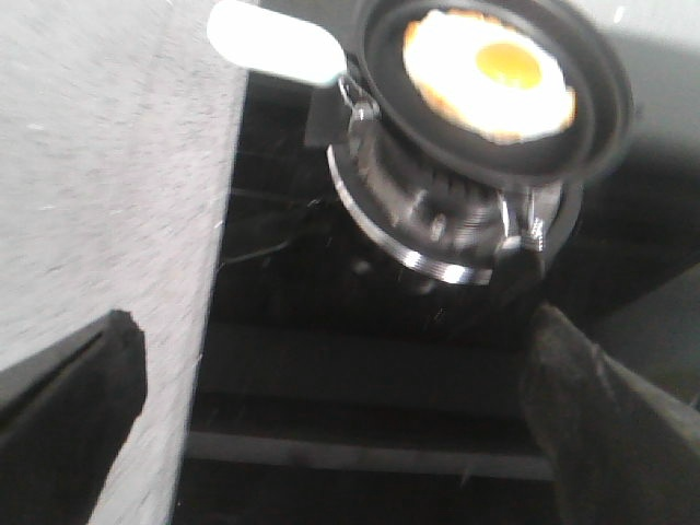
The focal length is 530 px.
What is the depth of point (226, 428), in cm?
26.6
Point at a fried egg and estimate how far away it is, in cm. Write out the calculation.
Position in the image: (479, 73)
Endpoints: (405, 32), (570, 124)
Apparent size = √((570 - 405)² + (124 - 32)²) = 189 px
Actual size ≈ 11.4 cm
Distance from the camera = focal length · actual size / apparent size = 530 · 11.4 / 189 = 32.0 cm
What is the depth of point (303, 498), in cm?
26.0
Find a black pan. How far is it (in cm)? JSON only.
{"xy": [592, 147], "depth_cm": 31.2}
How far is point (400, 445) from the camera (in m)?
0.282
